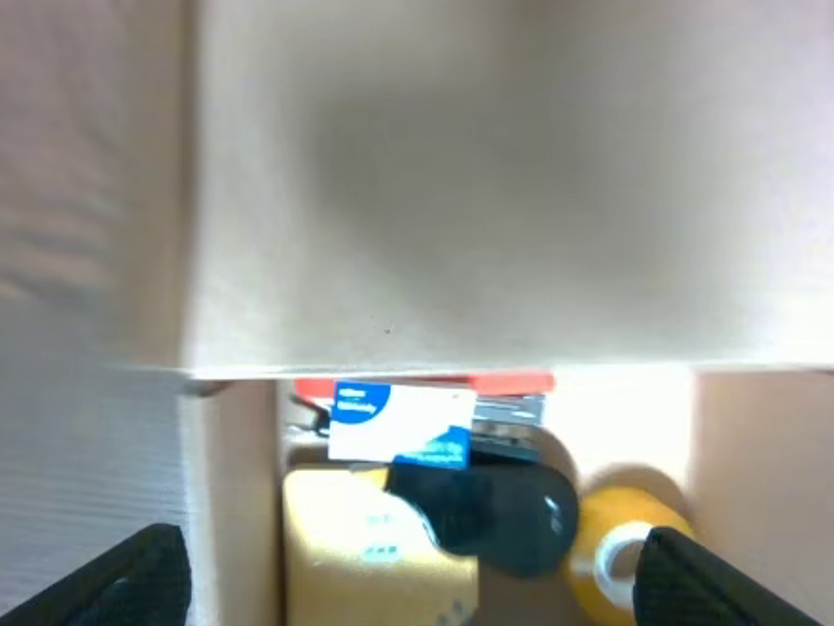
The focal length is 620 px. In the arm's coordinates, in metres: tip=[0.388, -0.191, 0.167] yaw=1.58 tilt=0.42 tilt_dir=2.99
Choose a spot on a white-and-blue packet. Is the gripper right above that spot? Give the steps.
White-and-blue packet: at (393, 422)
Where the gripper would land: (377, 416)
Offset right in the picture ≈ 0.005 m
Offset up in the picture ≈ -0.002 m
Picture right, in the arm's axes = (cos(yaw), sin(yaw)) = (cos(1.58), sin(1.58)) = (-0.009, 1.000)
Picture up, in the arm's axes = (-sin(yaw), cos(yaw)) = (-1.000, -0.009)
Move = offset right × picture right + offset up × picture up = 0.005 × (-0.009, 1.000) + (-0.002) × (-1.000, -0.009) = (0.002, 0.005) m
Goal = tip + move = (0.388, -0.191) + (0.002, 0.005) = (0.390, -0.186) m
Length of the move = √(0.002² + 0.005²) = 0.005 m
Lined up (within 0.02 m)? 0.005 < 0.02, so yes
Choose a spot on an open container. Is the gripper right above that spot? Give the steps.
Open container: at (228, 541)
Where the gripper would land: (377, 416)
Offset right in the picture ≈ -0.046 m
Offset up in the picture ≈ -0.032 m
Picture right, in the arm's axes = (cos(yaw), sin(yaw)) = (cos(1.58), sin(1.58)) = (-0.009, 1.000)
Picture up, in the arm's axes = (-sin(yaw), cos(yaw)) = (-1.000, -0.009)
Move = offset right × picture right + offset up × picture up = -0.046 × (-0.009, 1.000) + (-0.032) × (-1.000, -0.009) = (0.032, -0.046) m
Goal = tip + move = (0.388, -0.191) + (0.032, -0.046) = (0.420, -0.237) m
Length of the move = √(0.032² + (-0.046)²) = 0.056 m
Lined up (within 0.02 m)? 0.056 ≥ 0.02, so no
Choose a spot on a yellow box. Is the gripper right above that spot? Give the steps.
Yellow box: at (349, 568)
Where the gripper would land: (377, 416)
Offset right in the picture ≈ -0.011 m
Offset up in the picture ≈ -0.067 m
Picture right, in the arm's axes = (cos(yaw), sin(yaw)) = (cos(1.58), sin(1.58)) = (-0.009, 1.000)
Picture up, in the arm's axes = (-sin(yaw), cos(yaw)) = (-1.000, -0.009)
Move = offset right × picture right + offset up × picture up = -0.011 × (-0.009, 1.000) + (-0.067) × (-1.000, -0.009) = (0.067, -0.010) m
Goal = tip + move = (0.388, -0.191) + (0.067, -0.010) = (0.455, -0.201) m
Length of the move = √(0.067² + (-0.010)²) = 0.068 m
Lined up (within 0.02 m)? 0.068 ≥ 0.02, so no
